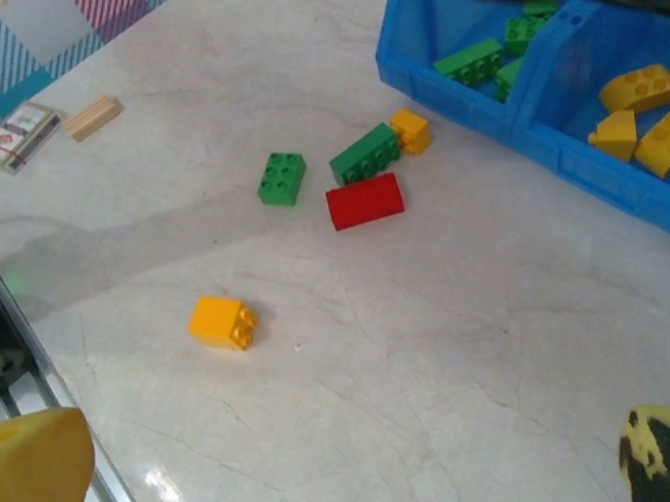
Input: Using clock directions with 12 straight ahead, is the long green brick @ (x=471, y=65) nearer 3 o'clock or 9 o'clock for someone behind the camera facing the same way?
Output: 3 o'clock
Input: To get the long green brick @ (x=471, y=65) more centred, should the arm rotate the camera a bit left?
Output: no
